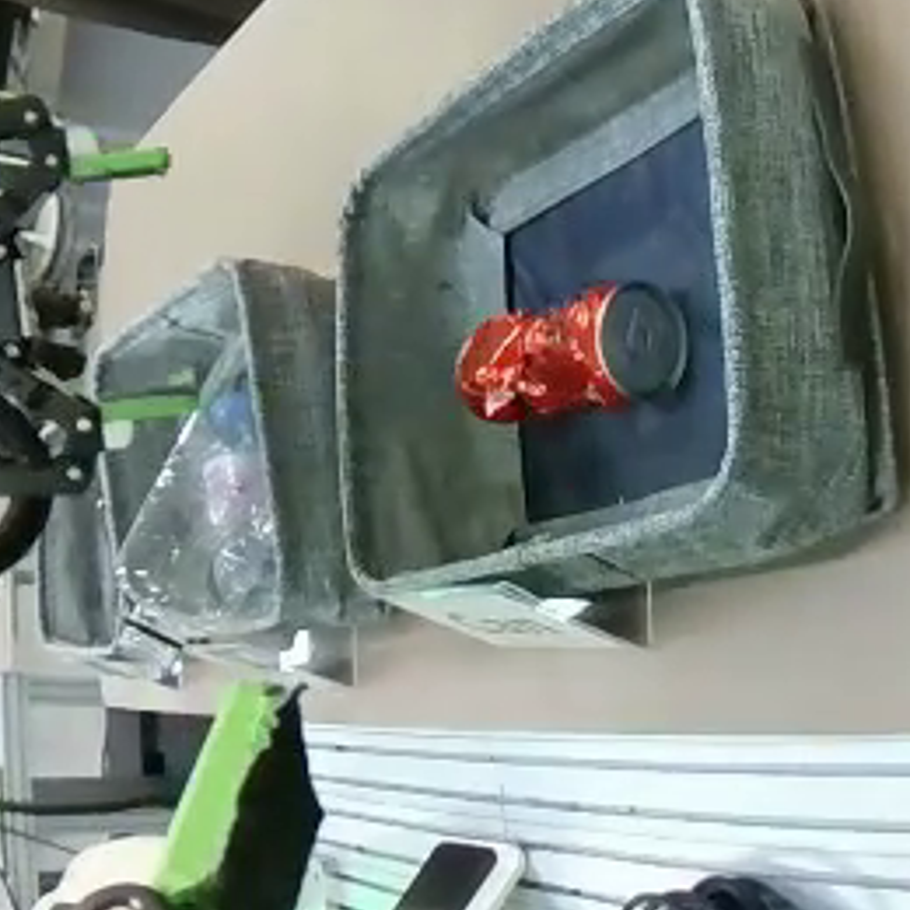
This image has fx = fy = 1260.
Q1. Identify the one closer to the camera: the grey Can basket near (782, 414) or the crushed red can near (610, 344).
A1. It's the grey Can basket.

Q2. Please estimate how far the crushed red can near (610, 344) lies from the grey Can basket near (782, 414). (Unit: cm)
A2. Just about 12.4 cm.

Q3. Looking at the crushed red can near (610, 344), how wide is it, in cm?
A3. 4.8 cm or so.

